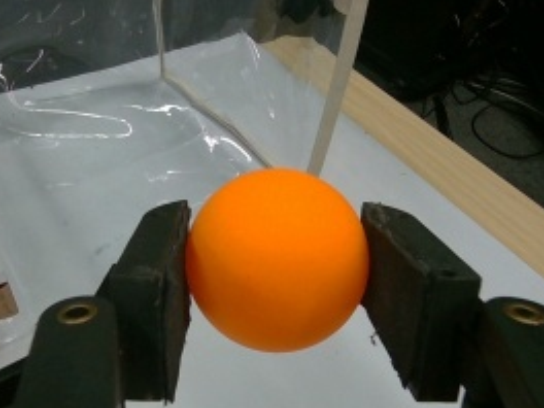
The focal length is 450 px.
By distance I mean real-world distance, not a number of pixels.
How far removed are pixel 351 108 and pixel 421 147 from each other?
0.276 feet

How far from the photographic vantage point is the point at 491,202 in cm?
42.6

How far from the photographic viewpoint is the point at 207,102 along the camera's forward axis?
1.365 ft

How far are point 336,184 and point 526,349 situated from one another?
1.058 ft

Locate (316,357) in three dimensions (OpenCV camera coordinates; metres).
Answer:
(0.027, 0.094, 0.275)

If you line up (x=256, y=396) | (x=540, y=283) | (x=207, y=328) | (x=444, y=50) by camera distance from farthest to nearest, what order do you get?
1. (x=444, y=50)
2. (x=540, y=283)
3. (x=207, y=328)
4. (x=256, y=396)

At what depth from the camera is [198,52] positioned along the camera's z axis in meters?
0.44

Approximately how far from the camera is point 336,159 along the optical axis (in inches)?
15.79

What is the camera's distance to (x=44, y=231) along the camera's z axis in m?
0.30

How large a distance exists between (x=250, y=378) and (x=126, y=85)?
0.29 meters

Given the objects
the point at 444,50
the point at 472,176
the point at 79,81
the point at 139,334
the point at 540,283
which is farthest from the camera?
the point at 444,50

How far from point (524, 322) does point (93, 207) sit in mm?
307

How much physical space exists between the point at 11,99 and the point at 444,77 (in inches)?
60.79

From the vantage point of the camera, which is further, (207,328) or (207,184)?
(207,184)

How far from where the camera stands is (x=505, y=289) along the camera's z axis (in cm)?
33.3

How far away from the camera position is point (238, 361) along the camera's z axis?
0.27 m

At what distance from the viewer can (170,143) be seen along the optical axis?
14.94 inches

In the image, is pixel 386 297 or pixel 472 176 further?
pixel 472 176

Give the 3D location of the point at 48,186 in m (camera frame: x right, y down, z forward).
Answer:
(-0.170, -0.013, 0.328)

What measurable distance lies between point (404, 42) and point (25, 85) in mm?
1401

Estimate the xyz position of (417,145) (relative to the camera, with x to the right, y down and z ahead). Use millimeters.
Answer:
(146, -59, 468)

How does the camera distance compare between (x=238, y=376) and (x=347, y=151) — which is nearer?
(x=238, y=376)

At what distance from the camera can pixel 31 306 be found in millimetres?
265
